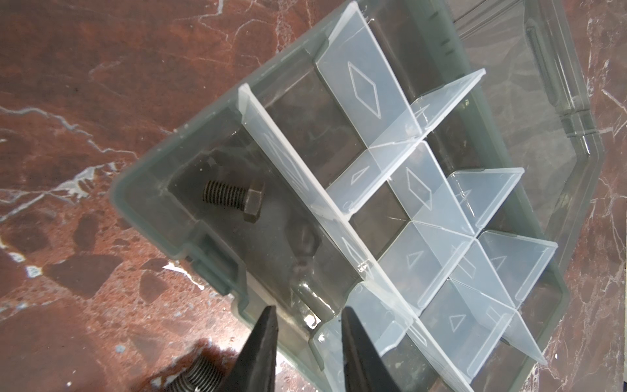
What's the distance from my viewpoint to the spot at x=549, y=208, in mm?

Approx. 269 millimetres.

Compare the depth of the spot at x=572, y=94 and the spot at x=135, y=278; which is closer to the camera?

The spot at x=135, y=278.

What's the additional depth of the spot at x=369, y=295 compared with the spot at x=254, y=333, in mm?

Approx. 82 millimetres.

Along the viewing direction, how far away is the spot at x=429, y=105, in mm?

Approx. 150 millimetres.

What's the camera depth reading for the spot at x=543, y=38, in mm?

Approx. 240 millimetres.

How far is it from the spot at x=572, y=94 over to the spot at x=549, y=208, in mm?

Approx. 131 millimetres.

